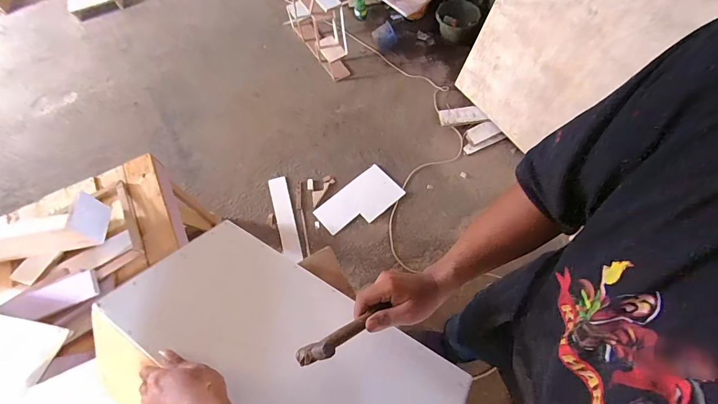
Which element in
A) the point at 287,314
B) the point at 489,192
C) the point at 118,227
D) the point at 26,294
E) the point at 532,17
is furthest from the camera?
the point at 489,192

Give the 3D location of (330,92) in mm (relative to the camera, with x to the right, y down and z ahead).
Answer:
(-162, -622, 1914)

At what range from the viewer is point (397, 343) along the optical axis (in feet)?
1.70

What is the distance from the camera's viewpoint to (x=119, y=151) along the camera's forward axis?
181.9cm

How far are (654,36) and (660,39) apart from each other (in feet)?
0.07

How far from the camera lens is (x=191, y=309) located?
0.50 meters

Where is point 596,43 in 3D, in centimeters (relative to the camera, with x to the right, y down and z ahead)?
(75.0, -50.1, 106.6)

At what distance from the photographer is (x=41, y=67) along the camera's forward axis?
6.504 ft

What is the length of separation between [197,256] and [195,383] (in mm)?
247

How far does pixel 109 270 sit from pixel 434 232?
3.856 feet

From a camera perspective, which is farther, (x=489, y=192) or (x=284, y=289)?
(x=489, y=192)

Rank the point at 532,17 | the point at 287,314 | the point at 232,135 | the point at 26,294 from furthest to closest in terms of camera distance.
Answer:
the point at 232,135
the point at 532,17
the point at 26,294
the point at 287,314

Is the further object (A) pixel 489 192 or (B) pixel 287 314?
(A) pixel 489 192

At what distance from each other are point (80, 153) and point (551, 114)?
7.420ft

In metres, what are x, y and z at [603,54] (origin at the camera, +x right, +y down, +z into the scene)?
(0.769, -0.462, 1.058)

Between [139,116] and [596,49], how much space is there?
214.7 cm

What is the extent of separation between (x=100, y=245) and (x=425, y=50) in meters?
1.76

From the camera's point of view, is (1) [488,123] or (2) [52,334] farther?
(1) [488,123]

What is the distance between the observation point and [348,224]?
1572 millimetres

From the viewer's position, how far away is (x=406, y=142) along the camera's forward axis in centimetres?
168.4

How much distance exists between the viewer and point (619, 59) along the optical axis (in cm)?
104.2

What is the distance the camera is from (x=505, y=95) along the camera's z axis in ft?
5.01

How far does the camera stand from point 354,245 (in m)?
1.51
